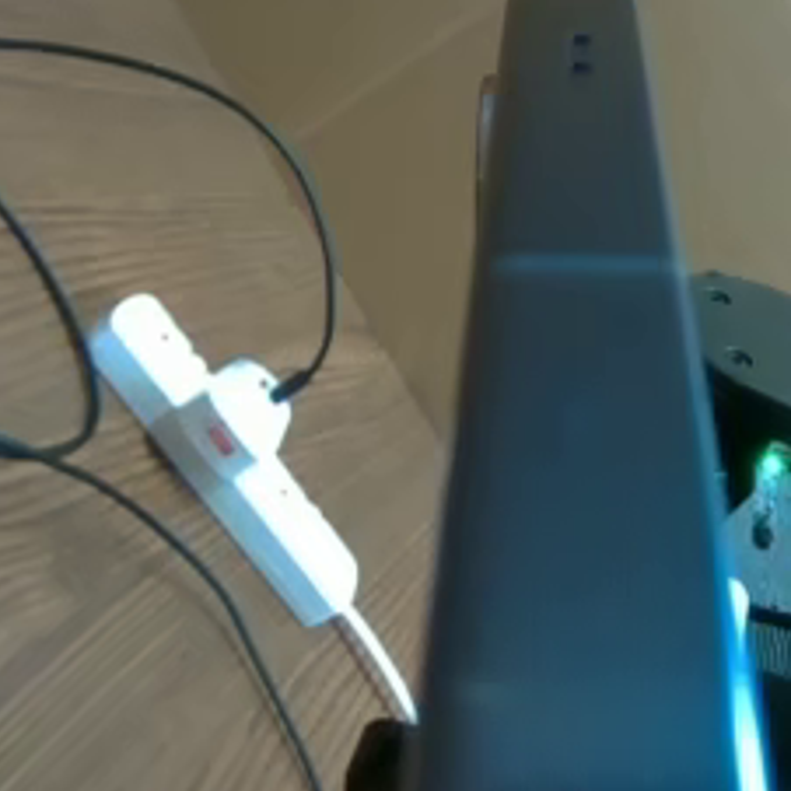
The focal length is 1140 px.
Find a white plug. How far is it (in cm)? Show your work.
Pixel: (215, 418)
Edge pixels: (126, 302), (356, 584)
Apparent size = √((356 − 126)² + (584 − 302)²) = 364 px
Physical size ≈ 20.3 cm
Depth = focal length × physical size / apparent size = 1140 × 20.3 / 364 = 63.6 cm
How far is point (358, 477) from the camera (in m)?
0.820
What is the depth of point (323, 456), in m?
0.783
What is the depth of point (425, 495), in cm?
91.2
